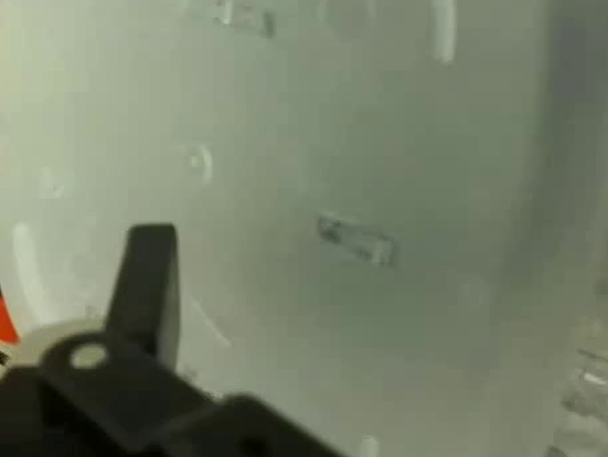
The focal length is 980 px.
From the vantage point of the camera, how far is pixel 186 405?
0.352 feet

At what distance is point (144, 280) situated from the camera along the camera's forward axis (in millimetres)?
136

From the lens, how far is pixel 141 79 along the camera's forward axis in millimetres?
188

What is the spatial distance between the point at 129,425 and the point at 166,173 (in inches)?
3.68

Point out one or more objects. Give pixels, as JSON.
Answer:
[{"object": "frosted plastic container", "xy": [309, 73]}]

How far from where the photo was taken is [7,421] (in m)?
0.112

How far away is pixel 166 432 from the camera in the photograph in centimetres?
9.6

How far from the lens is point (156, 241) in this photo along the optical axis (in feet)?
0.485

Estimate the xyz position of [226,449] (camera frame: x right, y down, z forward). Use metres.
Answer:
(-0.007, 0.021, 0.093)

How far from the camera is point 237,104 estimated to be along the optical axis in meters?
0.180

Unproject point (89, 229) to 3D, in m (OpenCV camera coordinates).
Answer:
(-0.045, 0.000, 0.202)

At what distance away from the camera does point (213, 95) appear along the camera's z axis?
0.595 feet
